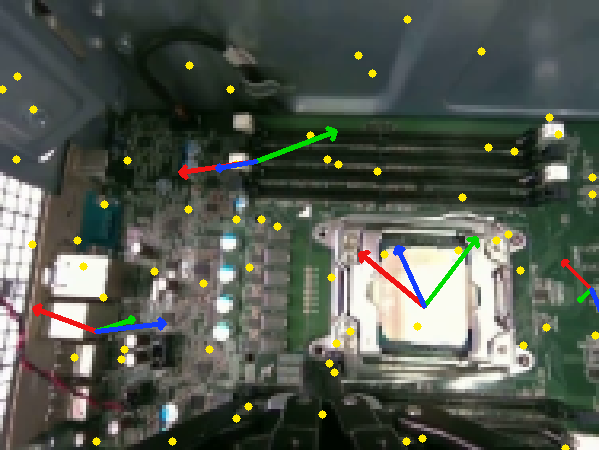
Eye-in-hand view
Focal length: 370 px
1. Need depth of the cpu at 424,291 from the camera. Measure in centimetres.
17.1 cm.
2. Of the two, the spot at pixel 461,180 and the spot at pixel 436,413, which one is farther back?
The spot at pixel 461,180.
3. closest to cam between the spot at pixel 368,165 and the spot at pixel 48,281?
The spot at pixel 48,281.
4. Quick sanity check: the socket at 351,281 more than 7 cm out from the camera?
Yes.
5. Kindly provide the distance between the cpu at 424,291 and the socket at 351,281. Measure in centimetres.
3.4 cm.
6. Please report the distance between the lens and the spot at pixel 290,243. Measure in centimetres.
18.4 cm.
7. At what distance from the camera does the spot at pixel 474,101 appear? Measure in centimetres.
18.1 cm.
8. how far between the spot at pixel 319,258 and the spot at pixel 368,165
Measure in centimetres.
5.4 cm.
